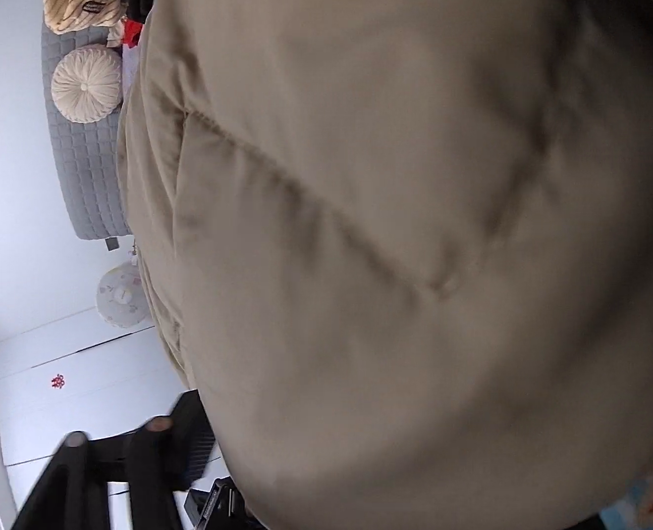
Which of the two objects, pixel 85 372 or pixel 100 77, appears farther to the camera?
pixel 85 372

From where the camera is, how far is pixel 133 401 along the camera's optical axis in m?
1.591

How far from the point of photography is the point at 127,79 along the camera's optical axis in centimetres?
79.7

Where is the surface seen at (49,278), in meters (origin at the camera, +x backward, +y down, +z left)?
(-1.532, 0.051, 2.009)

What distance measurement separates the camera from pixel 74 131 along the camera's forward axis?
0.966 m

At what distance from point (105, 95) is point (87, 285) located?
1.577m

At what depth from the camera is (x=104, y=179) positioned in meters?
1.218

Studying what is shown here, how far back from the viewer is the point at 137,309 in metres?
1.858

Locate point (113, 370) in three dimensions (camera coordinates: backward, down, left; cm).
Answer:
(-168.0, 73.2, 151.1)

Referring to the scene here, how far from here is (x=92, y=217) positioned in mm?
1330

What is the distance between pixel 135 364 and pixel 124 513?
3.549ft

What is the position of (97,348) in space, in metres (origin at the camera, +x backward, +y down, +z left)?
(-1.742, 0.598, 1.703)

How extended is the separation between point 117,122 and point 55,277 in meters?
1.358

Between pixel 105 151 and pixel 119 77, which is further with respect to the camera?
pixel 105 151

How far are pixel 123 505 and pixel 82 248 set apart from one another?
171.1 cm

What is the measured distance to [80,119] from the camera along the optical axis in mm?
884

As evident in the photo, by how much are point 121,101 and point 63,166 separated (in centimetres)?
48.6

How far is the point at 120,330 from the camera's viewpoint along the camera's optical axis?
191.5cm

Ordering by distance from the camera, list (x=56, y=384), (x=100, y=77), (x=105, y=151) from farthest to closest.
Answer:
(x=56, y=384) → (x=105, y=151) → (x=100, y=77)

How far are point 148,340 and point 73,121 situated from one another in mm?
1624

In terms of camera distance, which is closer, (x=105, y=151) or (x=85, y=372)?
(x=105, y=151)

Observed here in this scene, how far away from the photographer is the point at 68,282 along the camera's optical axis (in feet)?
5.468

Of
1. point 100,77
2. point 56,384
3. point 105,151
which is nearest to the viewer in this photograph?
point 100,77
